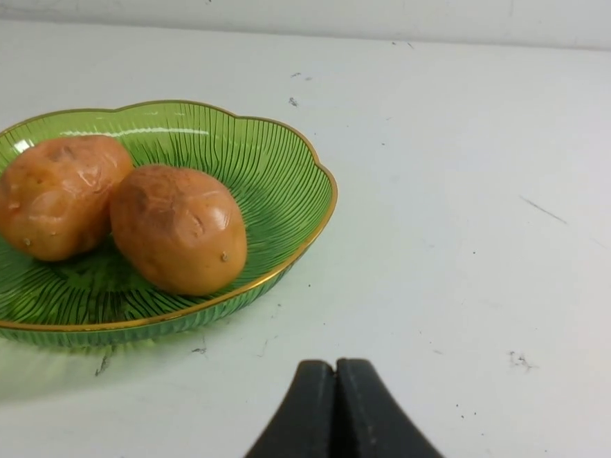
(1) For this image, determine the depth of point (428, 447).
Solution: 84 mm
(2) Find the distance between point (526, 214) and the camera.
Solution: 430 mm
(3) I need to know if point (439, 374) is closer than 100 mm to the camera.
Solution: No
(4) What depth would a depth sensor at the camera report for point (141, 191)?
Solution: 322 mm
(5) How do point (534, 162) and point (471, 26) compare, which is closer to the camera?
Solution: Point (534, 162)
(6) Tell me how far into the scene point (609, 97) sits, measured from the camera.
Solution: 603 mm
